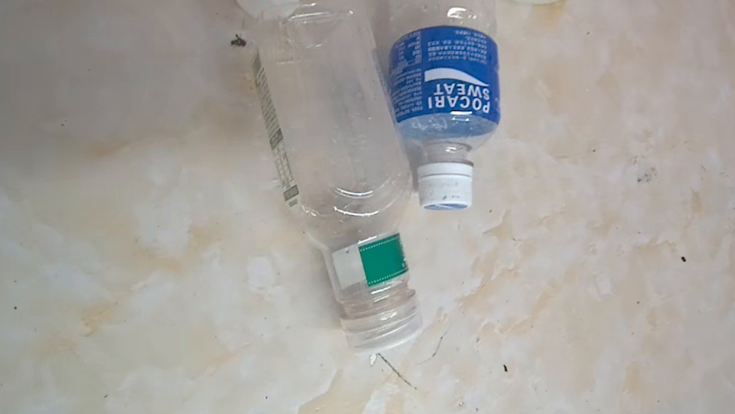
the blue label @ (442, 60) grip opening - 5.9 cm.
depth at the blue label @ (442, 60) - 27.5 cm.
Distance (the blue label @ (442, 60), the blue-labelled bottle @ (463, 120)) - 3.2 cm.
